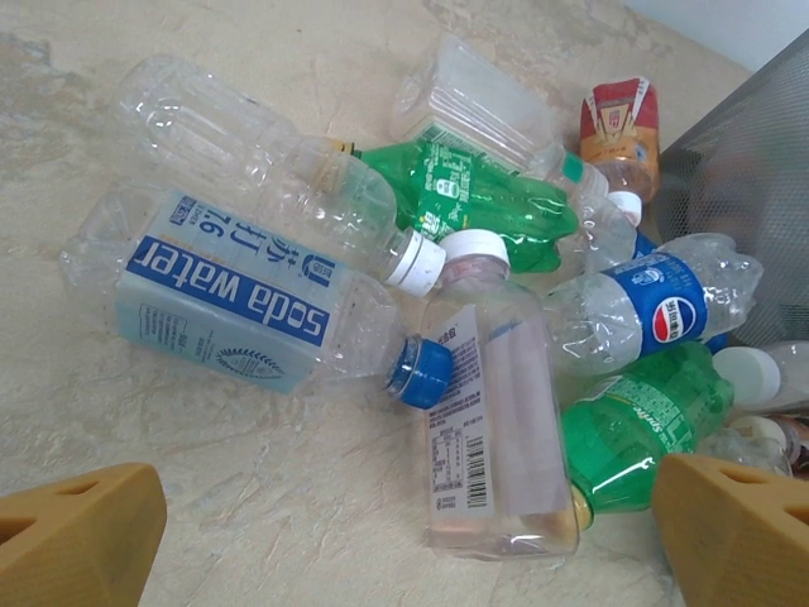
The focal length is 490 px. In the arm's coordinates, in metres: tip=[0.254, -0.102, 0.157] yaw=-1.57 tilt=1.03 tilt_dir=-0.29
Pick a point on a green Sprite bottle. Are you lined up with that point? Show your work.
Green Sprite bottle: pixel (650, 411)
Going straight down, the gripper lands at: (255, 529)
Gap right in the picture ≈ 0.182 m
Gap up in the picture ≈ 0.059 m
Picture right, in the arm's axes = (cos(yaw), sin(yaw)) = (cos(-1.57), sin(-1.57)) = (0.001, -1.000)
Picture up, in the arm's axes = (-sin(yaw), cos(yaw)) = (1.000, 0.001)
Move = gap right × picture right + gap up × picture up = 0.182 × (0.001, -1.000) + 0.059 × (1.000, 0.001) = (0.059, -0.182) m
Goal = tip + move = (0.254, -0.102) + (0.059, -0.182) = (0.313, -0.284) m
Distance to move = √(0.059² + (-0.182)²) = 0.191 m
Lined up (within 0.02 m)? 0.191 ≥ 0.02, so no
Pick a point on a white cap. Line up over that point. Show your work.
White cap: pixel (748, 367)
Going straight down, the gripper lands at: (255, 529)
Gap right in the picture ≈ 0.301 m
Gap up in the picture ≈ 0.106 m
Picture right, in the arm's axes = (cos(yaw), sin(yaw)) = (cos(-1.57), sin(-1.57)) = (0.001, -1.000)
Picture up, in the arm's axes = (-sin(yaw), cos(yaw)) = (1.000, 0.001)
Move = gap right × picture right + gap up × picture up = 0.301 × (0.001, -1.000) + 0.106 × (1.000, 0.001) = (0.106, -0.301) m
Goal = tip + move = (0.254, -0.102) + (0.106, -0.301) = (0.360, -0.403) m
Distance to move = √(0.106² + (-0.301)²) = 0.319 m
Lined up already (within 0.02 m)? 0.319 ≥ 0.02, so no
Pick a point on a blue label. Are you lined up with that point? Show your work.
Blue label: pixel (661, 285)
Going straight down, the gripper lands at: (255, 529)
Gap right in the picture ≈ 0.185 m
Gap up in the picture ≈ 0.123 m
Picture right, in the arm's axes = (cos(yaw), sin(yaw)) = (cos(-1.57), sin(-1.57)) = (0.001, -1.000)
Picture up, in the arm's axes = (-sin(yaw), cos(yaw)) = (1.000, 0.001)
Move = gap right × picture right + gap up × picture up = 0.185 × (0.001, -1.000) + 0.123 × (1.000, 0.001) = (0.123, -0.185) m
Goal = tip + move = (0.254, -0.102) + (0.123, -0.185) = (0.377, -0.287) m
Distance to move = √(0.123² + (-0.185)²) = 0.222 m
Lined up (within 0.02 m)? 0.222 ≥ 0.02, so no
